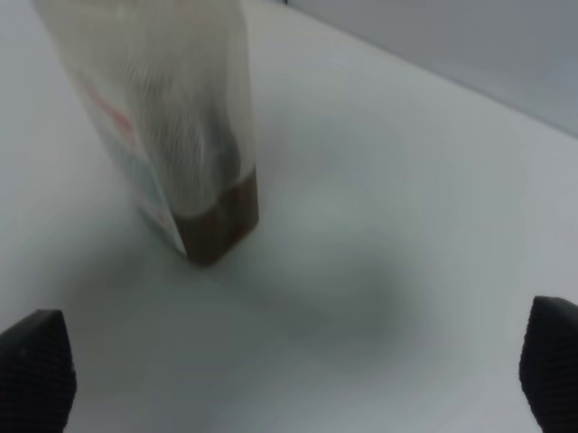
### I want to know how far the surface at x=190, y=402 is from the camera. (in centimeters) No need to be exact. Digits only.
21

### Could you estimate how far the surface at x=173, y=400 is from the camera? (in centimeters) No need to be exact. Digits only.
22

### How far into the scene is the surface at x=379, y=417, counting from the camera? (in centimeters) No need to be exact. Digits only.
21

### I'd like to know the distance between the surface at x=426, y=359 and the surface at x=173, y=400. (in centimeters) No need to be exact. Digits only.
10

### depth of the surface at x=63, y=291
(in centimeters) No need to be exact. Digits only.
24

